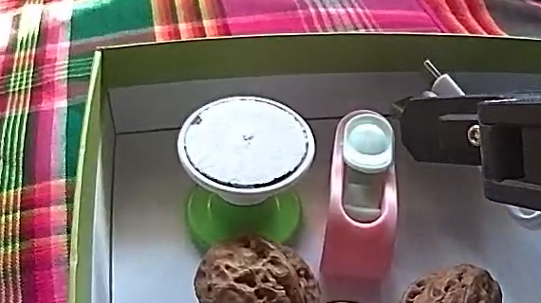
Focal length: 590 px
Is the pink clip at [364, 195]'s width under 3.1 centimetres? -> Yes
